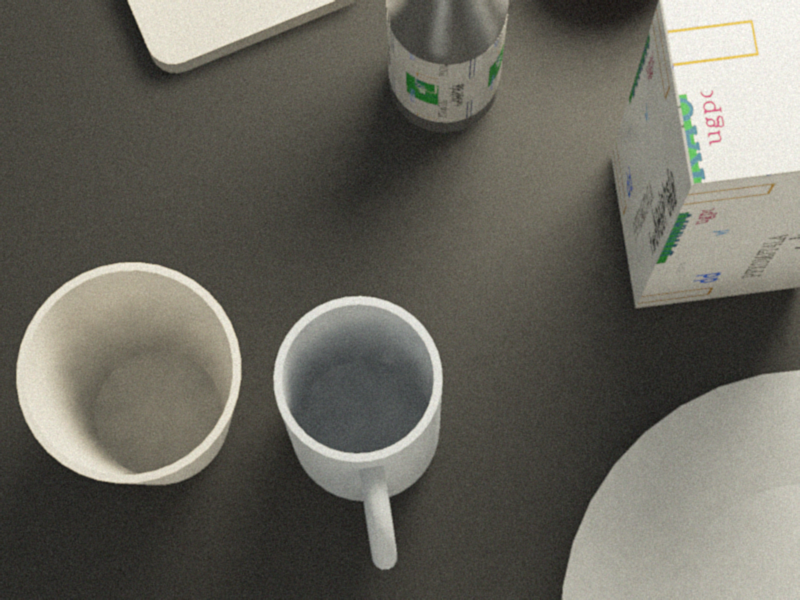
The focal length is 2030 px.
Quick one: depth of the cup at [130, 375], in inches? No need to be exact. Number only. 36
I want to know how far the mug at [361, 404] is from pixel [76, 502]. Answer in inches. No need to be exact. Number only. 5
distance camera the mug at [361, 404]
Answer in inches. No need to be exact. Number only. 35
